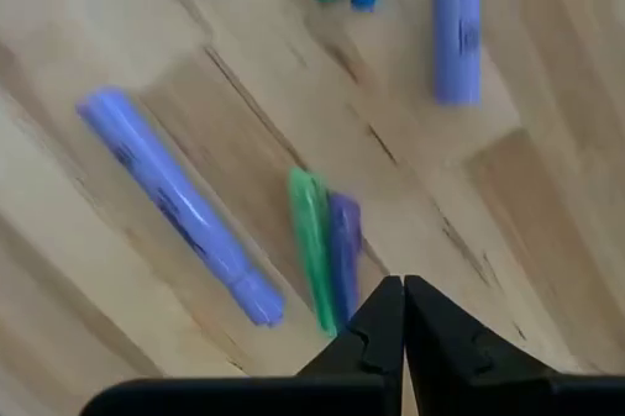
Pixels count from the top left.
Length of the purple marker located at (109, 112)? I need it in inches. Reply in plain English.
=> The object referred to as the purple marker located at (109, 112) is roughly 4.7 inches long.
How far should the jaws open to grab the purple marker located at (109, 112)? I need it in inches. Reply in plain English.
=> The width of the purple marker located at (109, 112) is 0.6 inches.
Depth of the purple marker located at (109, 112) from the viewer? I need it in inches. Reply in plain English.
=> The purple marker located at (109, 112) has a depth from the camera of 6.0 inches.
